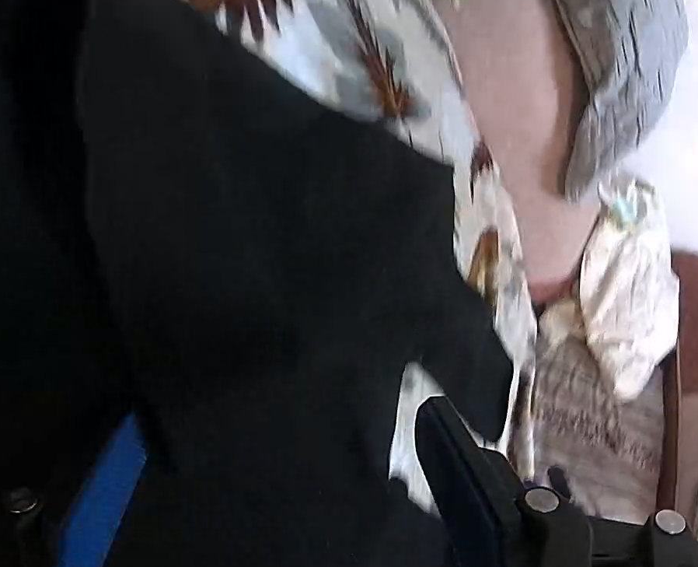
The image puts the pants at column 35, row 197 at a depth of 9 centimeters.
The Euclidean distance from the pants at column 35, row 197 to the spot at column 668, row 203 measures 122 centimeters.
The depth of the spot at column 484, row 204 is 55 centimeters.
Going straight from the spot at column 484, row 204 to the spot at column 201, row 173 covers 47 centimeters.
The distance of the spot at column 181, row 247 from the spot at column 253, row 109 is about 6 centimeters.
Depth-wise, the spot at column 264, row 16 exceeds the spot at column 201, row 173 by 5 centimeters.
